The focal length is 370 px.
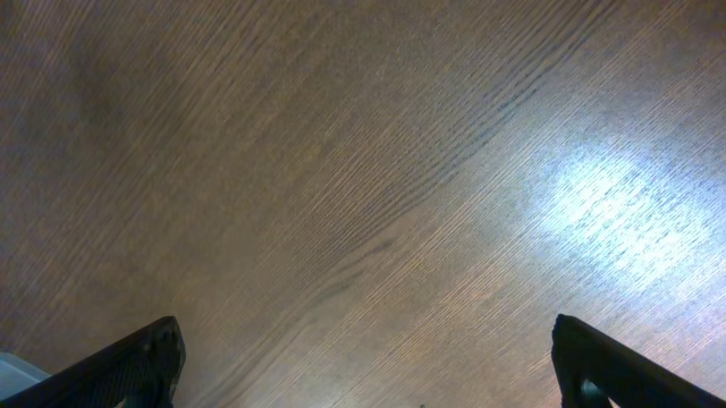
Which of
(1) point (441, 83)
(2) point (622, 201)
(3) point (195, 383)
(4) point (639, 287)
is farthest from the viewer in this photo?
(3) point (195, 383)

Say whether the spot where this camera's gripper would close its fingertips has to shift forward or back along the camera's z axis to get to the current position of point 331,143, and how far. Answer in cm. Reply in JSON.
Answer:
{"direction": "forward", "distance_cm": 18.0}

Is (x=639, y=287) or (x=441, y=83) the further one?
(x=639, y=287)

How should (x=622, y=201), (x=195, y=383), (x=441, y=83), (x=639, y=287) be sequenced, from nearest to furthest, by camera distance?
(x=441, y=83) < (x=622, y=201) < (x=639, y=287) < (x=195, y=383)

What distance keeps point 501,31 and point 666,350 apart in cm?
31.3

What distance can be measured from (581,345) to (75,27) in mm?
336

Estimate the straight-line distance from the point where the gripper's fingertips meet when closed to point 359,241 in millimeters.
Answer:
201

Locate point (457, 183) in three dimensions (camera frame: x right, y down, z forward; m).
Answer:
(0.075, -0.015, 0.282)

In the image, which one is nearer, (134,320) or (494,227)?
(494,227)

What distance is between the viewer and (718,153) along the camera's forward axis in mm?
275

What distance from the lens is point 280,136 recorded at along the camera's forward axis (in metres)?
0.273

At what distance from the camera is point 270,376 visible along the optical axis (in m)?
0.332

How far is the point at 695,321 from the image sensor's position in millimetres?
315

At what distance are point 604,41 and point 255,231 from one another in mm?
290

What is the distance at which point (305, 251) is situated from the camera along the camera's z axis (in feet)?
0.978

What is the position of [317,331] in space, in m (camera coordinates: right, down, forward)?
(-0.037, 0.112, 0.319)

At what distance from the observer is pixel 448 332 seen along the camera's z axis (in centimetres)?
31.9

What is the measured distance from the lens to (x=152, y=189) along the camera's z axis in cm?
28.4

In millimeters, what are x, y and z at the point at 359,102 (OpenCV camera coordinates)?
(0, -72, 266)

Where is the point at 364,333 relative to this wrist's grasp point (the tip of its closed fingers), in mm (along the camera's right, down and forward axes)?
(5, 79, 225)

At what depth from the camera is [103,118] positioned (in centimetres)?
26.9

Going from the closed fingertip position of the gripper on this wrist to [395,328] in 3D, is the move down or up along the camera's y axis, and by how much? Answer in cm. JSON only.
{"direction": "down", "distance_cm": 7.4}

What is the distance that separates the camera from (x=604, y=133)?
0.271m

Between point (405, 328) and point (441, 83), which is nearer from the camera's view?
point (441, 83)

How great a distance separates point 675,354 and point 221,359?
0.404 meters

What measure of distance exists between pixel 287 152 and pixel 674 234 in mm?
314

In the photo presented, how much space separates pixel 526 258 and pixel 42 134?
0.387 meters
